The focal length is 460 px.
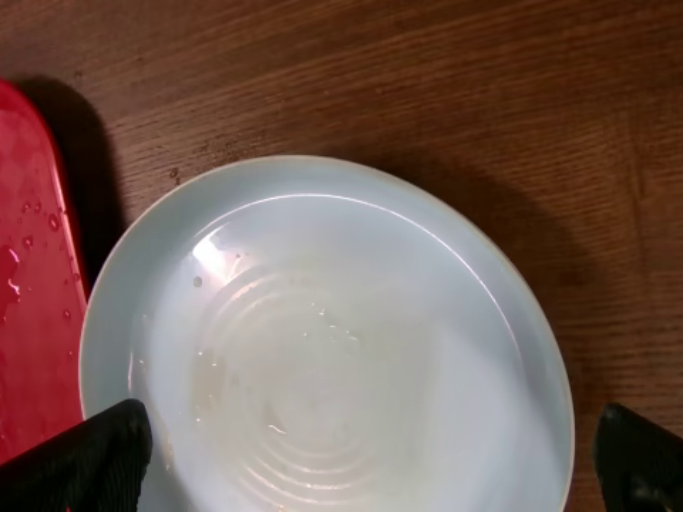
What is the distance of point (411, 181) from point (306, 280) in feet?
0.180

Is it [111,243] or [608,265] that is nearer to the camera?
[608,265]

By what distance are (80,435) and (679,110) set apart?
18.2cm

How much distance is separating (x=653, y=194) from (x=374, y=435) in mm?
132

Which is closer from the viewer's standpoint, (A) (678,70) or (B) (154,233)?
(A) (678,70)

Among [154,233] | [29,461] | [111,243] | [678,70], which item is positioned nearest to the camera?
[29,461]

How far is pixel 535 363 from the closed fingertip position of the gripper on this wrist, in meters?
0.078

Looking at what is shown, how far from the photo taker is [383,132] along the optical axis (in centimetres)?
17.2

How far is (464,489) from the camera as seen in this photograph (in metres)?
0.170

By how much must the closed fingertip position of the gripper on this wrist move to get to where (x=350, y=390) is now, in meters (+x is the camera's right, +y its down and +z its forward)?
(-0.002, 0.018, 0.085)

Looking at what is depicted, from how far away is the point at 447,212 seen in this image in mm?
140

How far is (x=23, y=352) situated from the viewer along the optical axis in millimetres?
236

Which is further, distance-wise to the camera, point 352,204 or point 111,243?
point 111,243

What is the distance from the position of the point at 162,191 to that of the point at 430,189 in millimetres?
115

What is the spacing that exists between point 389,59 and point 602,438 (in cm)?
14.0

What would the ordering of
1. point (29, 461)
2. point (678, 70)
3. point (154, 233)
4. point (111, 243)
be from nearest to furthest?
point (29, 461) < point (678, 70) < point (154, 233) < point (111, 243)

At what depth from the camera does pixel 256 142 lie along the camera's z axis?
0.188 metres

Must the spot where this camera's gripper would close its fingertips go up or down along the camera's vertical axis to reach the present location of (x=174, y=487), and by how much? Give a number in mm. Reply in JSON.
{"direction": "down", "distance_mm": 67}

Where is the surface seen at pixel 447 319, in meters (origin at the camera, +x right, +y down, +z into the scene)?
(0.038, 0.023, 0.164)

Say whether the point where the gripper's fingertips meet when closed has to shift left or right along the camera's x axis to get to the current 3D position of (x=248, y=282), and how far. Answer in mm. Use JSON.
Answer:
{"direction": "left", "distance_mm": 43}

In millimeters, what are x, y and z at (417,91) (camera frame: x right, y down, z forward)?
(28, -60, 167)

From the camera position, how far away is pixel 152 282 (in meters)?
0.191

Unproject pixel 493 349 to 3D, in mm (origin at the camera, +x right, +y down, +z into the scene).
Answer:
(53, 33, 159)

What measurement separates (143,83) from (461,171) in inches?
5.52

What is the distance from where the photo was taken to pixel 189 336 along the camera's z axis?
19.7cm

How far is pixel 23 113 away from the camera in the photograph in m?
0.204

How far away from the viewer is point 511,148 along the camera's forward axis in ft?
0.520
